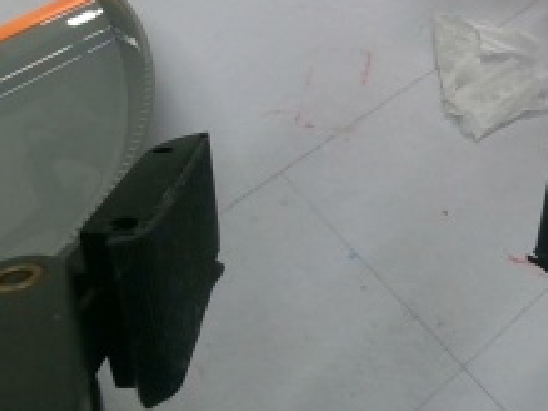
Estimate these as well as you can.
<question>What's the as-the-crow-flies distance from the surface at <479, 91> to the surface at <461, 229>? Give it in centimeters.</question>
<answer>6.2 cm</answer>
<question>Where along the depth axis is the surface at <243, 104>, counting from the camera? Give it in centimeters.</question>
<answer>22.1 cm</answer>
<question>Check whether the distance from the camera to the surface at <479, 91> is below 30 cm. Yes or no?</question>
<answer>Yes</answer>
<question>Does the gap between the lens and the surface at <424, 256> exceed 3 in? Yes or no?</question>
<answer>Yes</answer>
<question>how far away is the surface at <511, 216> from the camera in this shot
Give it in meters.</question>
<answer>0.178 m</answer>
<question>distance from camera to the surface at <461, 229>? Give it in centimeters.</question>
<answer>17.9 cm</answer>
